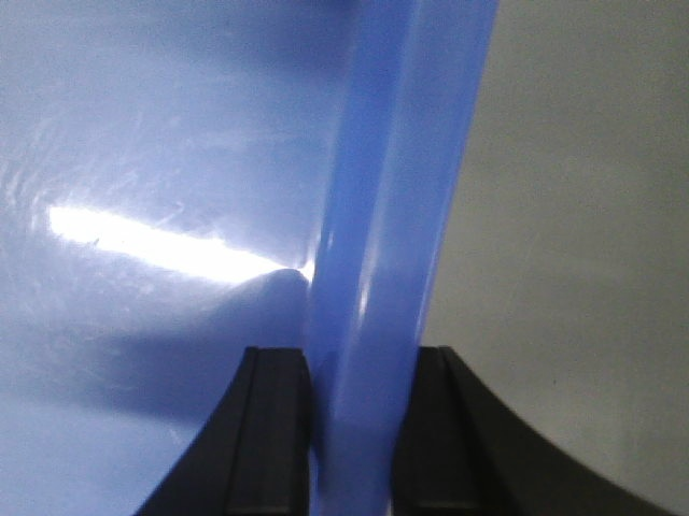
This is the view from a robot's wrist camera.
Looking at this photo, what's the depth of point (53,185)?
Roughly 13.0 cm
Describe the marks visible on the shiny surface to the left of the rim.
It has fine, pale scratches and scuffs.
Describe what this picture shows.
A close-up view shows two black gripper fingers at the rim of a shiny blue plastic object, with a plain greyish-brown surface beside it.
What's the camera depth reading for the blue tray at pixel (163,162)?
Roughly 13.1 cm
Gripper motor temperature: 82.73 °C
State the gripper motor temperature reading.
82.73 °C
